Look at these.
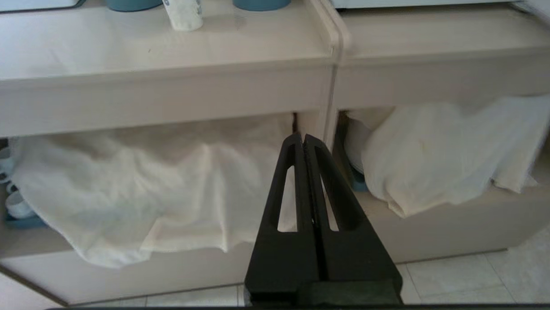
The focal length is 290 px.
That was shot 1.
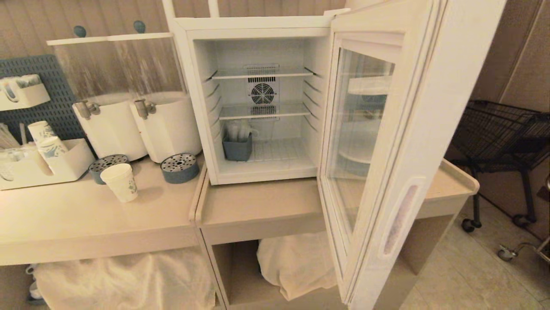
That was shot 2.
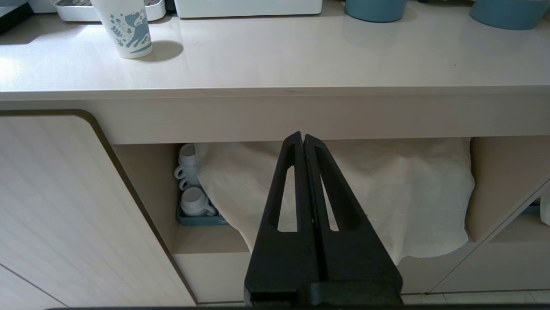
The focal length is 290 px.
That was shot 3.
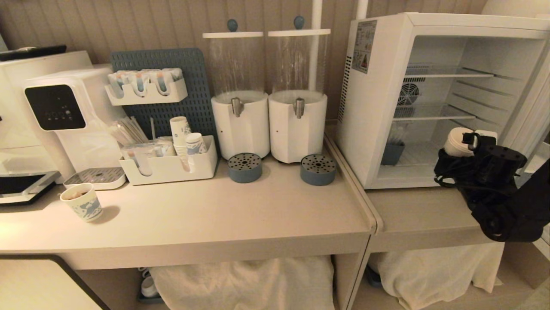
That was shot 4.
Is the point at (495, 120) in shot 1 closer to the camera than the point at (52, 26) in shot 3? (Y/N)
N

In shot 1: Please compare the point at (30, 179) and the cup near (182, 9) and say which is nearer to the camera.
cup near (182, 9)

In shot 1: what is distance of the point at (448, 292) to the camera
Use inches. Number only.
41.0

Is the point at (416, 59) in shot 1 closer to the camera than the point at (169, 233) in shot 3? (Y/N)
Y

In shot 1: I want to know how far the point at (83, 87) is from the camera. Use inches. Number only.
16.5

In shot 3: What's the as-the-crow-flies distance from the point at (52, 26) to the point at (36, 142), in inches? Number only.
9.5

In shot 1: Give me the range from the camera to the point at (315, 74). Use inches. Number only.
17.7

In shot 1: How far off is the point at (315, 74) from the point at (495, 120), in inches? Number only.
21.3

